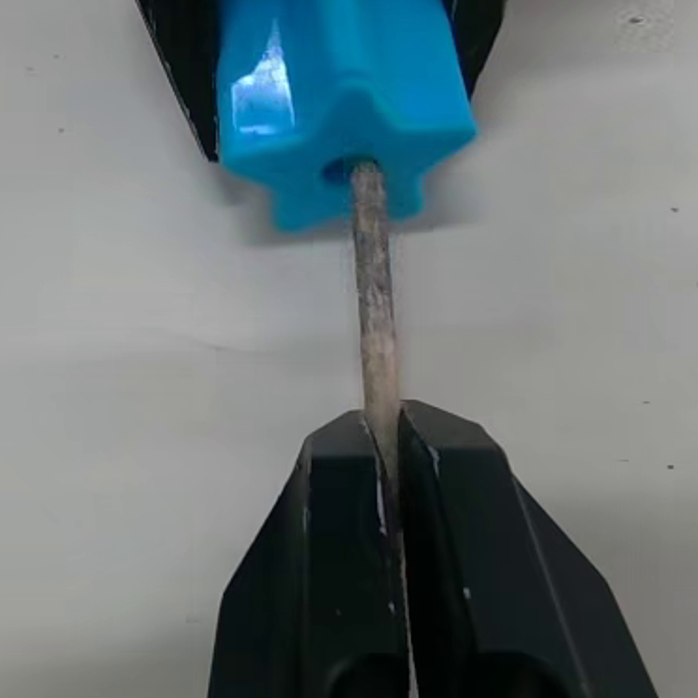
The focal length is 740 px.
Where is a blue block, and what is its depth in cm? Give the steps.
Location: (336, 68)
Edge pixels: (218, 91), (456, 62)
Span in pixels = √((456 − 218)² + (91 − 62)²) = 240 px
Physical span ≈ 3.0 cm
Depth = focal length × physical span ÷ span in pixels = 740 × 3.0 ÷ 240 = 9.2 cm
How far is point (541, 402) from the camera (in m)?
0.098
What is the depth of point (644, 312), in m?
0.102
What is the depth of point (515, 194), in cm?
10.9
